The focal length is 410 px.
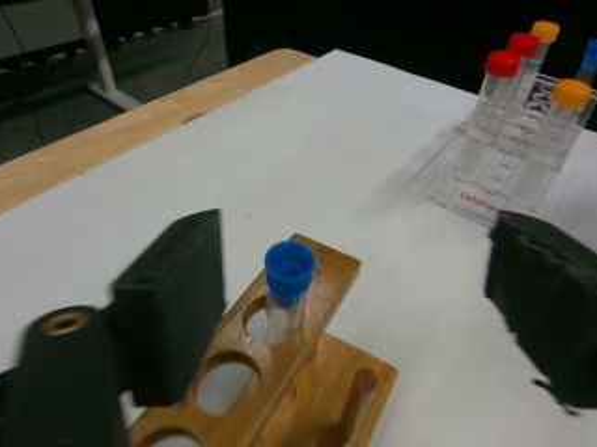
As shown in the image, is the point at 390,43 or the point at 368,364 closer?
the point at 368,364

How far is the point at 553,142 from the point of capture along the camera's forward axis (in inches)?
10.43

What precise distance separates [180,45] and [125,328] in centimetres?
236.7

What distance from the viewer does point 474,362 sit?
0.24m

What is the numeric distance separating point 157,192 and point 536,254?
1.021ft

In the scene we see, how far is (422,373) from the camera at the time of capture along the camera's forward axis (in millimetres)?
232

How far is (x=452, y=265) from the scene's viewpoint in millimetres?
294

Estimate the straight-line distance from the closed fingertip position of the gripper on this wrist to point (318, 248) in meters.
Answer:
0.07

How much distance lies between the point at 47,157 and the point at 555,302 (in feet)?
1.48

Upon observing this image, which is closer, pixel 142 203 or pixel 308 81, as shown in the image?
pixel 142 203

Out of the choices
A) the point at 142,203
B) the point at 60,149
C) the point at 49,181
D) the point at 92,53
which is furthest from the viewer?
the point at 92,53

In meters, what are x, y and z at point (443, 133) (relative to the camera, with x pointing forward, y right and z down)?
(0.432, 0.158, -0.099)

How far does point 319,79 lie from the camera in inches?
20.33

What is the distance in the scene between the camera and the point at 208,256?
84 millimetres

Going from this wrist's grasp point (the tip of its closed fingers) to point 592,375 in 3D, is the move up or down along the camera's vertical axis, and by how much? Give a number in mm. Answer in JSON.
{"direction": "down", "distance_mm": 20}

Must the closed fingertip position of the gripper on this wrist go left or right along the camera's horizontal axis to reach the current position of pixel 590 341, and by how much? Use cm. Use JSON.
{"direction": "right", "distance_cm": 3.4}

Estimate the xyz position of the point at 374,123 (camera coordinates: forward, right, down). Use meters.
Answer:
(0.439, 0.083, -0.109)

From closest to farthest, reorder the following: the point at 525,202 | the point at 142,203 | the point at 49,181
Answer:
1. the point at 525,202
2. the point at 142,203
3. the point at 49,181

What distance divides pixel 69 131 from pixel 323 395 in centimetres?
161.0

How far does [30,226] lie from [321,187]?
227 millimetres

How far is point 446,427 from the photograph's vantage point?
0.21m

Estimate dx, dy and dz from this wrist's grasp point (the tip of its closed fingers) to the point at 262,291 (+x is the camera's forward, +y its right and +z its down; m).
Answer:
(0.054, -0.031, 0.021)

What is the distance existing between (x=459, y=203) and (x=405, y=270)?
8.9 cm

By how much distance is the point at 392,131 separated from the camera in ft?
1.41

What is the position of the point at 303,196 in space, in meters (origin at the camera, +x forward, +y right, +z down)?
(0.345, 0.004, -0.023)

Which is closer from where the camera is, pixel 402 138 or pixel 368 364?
pixel 368 364

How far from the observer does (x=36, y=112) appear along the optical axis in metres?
1.60
